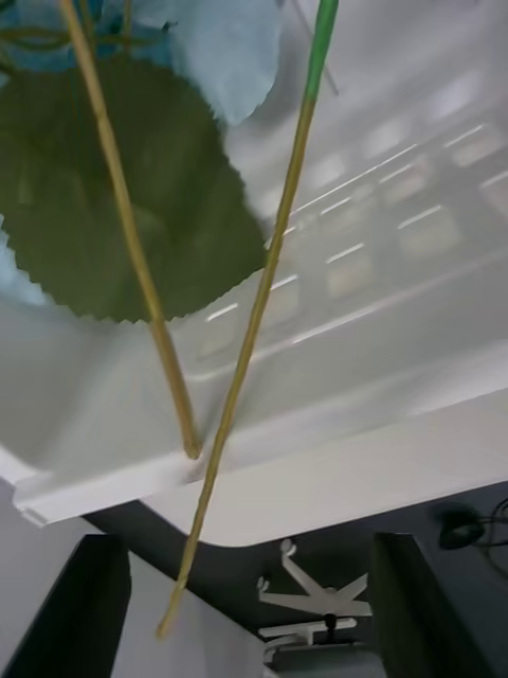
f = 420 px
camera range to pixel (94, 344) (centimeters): 18.1
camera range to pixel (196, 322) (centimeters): 16.7
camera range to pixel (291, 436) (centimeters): 10.7
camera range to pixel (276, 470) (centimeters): 31.8
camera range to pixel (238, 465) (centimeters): 11.6
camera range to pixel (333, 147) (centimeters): 16.9
